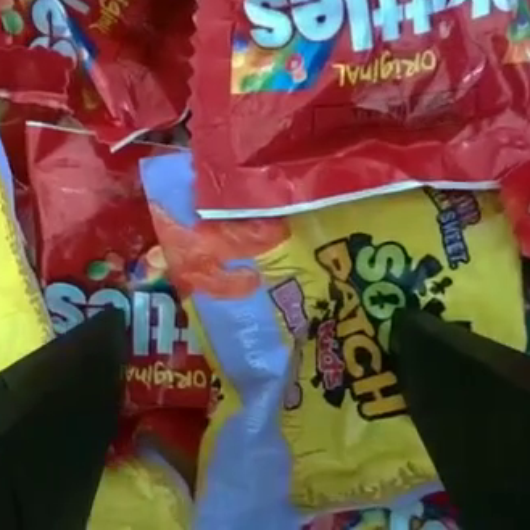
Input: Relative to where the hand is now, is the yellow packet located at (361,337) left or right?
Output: right
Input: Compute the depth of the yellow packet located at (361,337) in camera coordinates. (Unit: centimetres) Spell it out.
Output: ten centimetres
